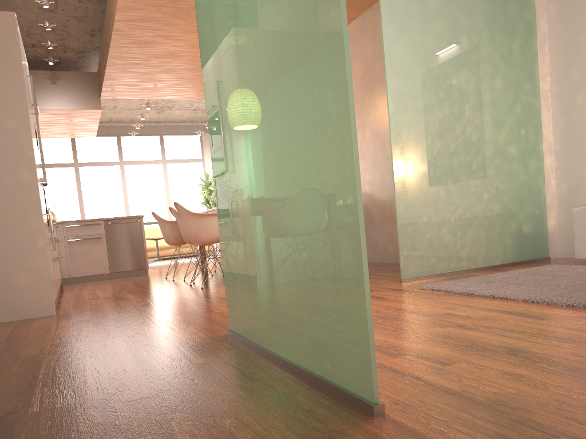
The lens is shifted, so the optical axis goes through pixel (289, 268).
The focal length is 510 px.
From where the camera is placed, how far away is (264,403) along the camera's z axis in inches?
57.5

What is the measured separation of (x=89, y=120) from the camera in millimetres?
8532

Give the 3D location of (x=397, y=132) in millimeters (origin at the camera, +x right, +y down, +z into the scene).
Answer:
(811, -1022, 3786)

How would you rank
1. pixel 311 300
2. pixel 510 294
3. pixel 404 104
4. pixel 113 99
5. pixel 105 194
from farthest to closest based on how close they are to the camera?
pixel 105 194
pixel 113 99
pixel 404 104
pixel 510 294
pixel 311 300

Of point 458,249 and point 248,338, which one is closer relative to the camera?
point 248,338

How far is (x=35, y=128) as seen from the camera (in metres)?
4.59

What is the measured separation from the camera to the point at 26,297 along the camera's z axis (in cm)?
383

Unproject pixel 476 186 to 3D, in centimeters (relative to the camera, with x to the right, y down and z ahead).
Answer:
(152, -67, 410)

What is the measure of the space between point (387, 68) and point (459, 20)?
0.82 m

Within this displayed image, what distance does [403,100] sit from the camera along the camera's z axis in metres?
3.80

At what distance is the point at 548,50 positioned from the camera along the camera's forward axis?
4423mm

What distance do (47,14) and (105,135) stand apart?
5991mm

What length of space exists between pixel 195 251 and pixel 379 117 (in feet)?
21.3

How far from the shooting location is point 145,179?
12452 millimetres

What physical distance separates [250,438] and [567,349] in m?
1.15

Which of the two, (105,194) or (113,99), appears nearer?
(113,99)

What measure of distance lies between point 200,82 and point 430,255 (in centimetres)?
513

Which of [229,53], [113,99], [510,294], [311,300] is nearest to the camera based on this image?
[311,300]

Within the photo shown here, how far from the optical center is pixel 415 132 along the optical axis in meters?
3.85

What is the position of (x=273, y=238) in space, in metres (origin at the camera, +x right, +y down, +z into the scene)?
(-0.06, -0.11, 1.81)

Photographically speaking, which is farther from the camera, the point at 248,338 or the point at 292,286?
the point at 248,338

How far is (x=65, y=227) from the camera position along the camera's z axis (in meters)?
7.11

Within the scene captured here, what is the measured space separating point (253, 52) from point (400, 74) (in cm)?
234
